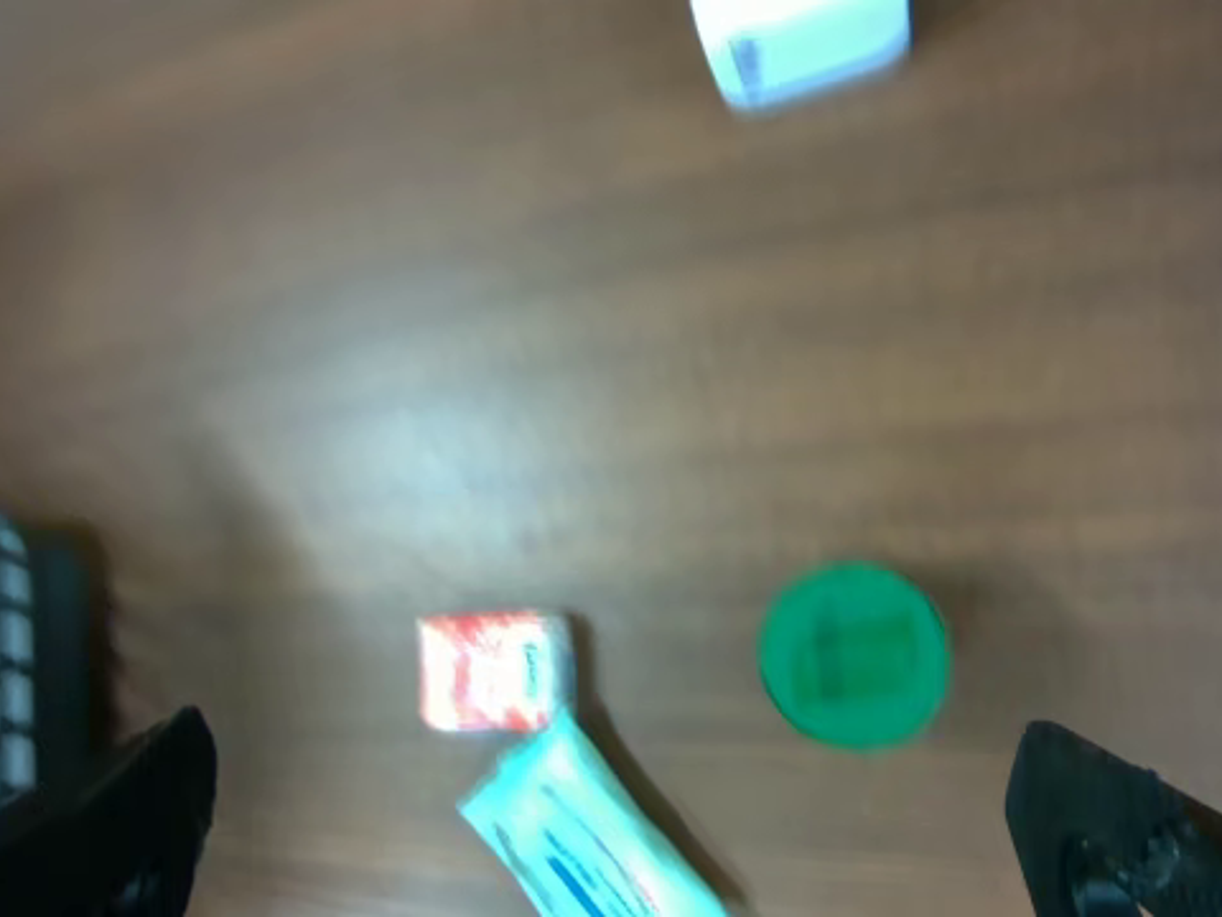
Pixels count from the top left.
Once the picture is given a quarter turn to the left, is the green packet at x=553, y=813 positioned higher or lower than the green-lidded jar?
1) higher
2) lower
2
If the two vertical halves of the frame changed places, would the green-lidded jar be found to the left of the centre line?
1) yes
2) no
1
